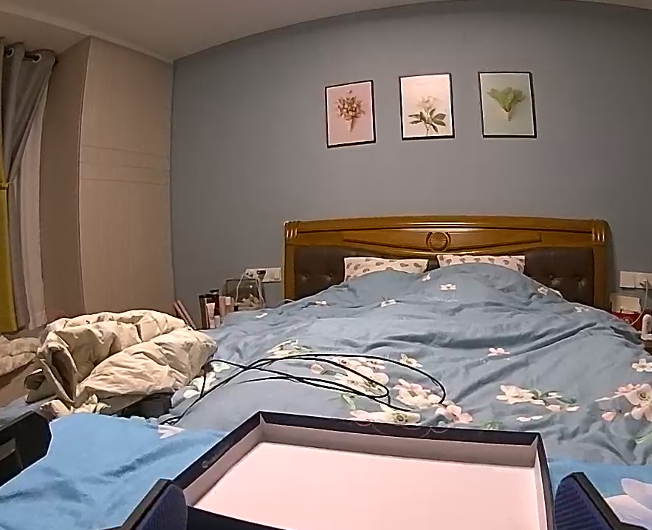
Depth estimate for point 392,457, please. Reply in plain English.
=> The distance from the camera to point 392,457 is 0.41 metres.
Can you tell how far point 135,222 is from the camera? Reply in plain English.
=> Point 135,222 sits 2.81 metres from the camera.
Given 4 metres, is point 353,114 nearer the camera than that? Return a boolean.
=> true
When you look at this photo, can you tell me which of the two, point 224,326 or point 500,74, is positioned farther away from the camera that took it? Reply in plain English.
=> Checking point 224,326 against point 500,74, the farther from the camera turns out to be point 500,74.
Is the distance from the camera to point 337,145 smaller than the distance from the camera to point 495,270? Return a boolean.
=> false
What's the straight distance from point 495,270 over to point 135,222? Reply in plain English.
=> The segment joining point 495,270 and point 135,222 has a length of 2.21 metres.
